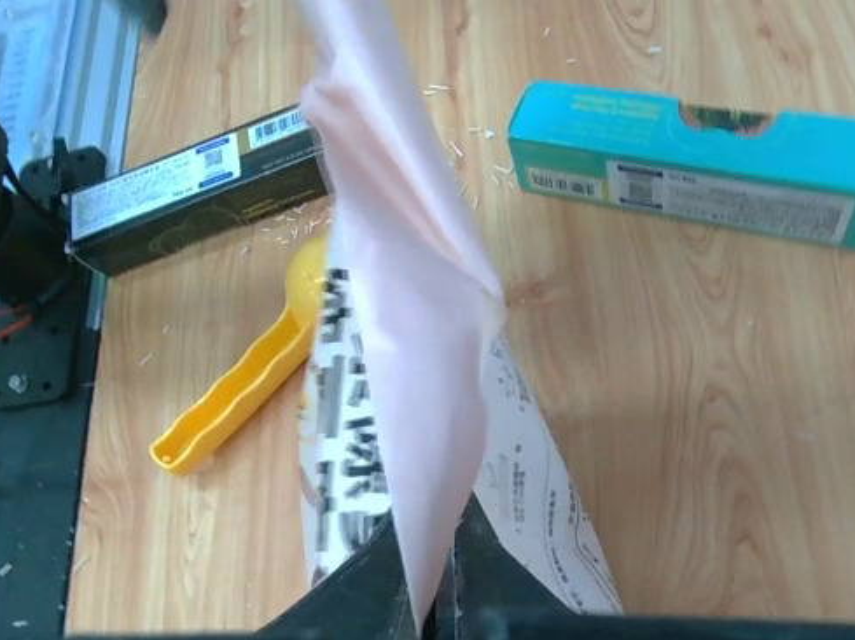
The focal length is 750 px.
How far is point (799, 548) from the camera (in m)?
0.343
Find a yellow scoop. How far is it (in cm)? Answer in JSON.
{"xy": [226, 406], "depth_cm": 43.3}
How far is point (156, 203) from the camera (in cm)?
46.7
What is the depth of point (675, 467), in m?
0.369
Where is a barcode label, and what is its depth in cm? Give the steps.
Location: (798, 214)
Edges: (611, 185), (848, 222)
Size in the image = sqrt((848 - 611)^2 + (222 - 185)^2) = 240 px
Actual size: about 11.7 cm
Distance = focal length * actual size / size in the image = 750 * 11.7 / 240 = 36.6 cm
